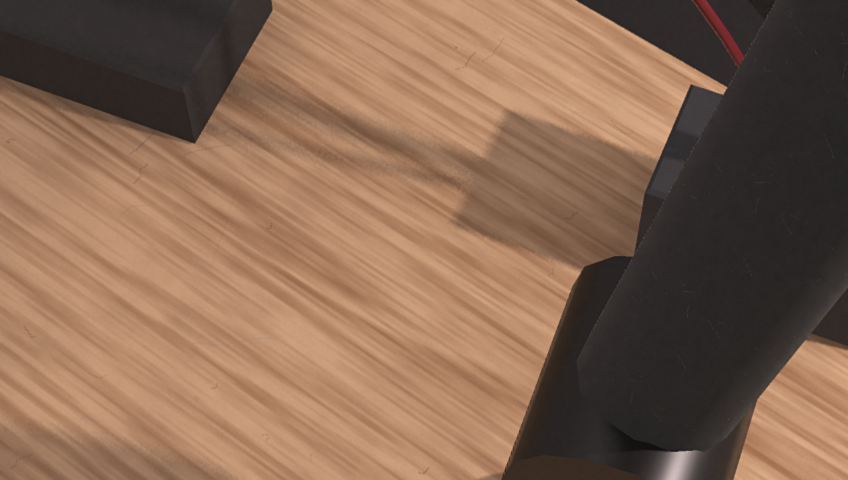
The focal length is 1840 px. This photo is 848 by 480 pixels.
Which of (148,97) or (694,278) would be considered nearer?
(694,278)

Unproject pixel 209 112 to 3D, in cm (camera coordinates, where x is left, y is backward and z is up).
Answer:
(11.1, -95.0, 6.6)

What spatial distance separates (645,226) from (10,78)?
346 millimetres

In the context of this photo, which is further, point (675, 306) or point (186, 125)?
point (186, 125)

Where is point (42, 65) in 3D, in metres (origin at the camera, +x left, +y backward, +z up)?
(0.195, -0.942, 0.089)

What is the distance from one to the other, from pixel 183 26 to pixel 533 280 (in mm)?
217

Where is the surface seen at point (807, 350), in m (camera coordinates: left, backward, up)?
(-0.184, -0.882, -0.053)

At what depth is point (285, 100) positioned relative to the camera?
962 mm

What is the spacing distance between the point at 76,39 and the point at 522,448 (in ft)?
1.28

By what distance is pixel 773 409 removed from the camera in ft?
2.84

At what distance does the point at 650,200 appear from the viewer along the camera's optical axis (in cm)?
84.6

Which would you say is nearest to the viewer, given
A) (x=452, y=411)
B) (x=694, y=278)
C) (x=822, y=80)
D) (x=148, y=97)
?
(x=822, y=80)

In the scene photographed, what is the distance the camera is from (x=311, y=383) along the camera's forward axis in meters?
0.88

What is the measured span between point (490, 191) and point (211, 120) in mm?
151

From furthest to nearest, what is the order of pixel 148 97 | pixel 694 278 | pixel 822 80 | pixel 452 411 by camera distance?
pixel 148 97
pixel 452 411
pixel 694 278
pixel 822 80

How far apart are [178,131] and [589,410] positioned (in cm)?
37.6

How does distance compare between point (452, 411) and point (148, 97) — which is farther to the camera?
point (148, 97)

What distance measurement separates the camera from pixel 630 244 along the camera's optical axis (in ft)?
3.00

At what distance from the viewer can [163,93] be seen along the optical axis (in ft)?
3.01

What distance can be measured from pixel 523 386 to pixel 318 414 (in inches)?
3.85

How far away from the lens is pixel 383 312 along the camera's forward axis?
2.938 ft

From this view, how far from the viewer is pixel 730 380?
22.58 inches

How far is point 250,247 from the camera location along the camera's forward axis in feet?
3.00
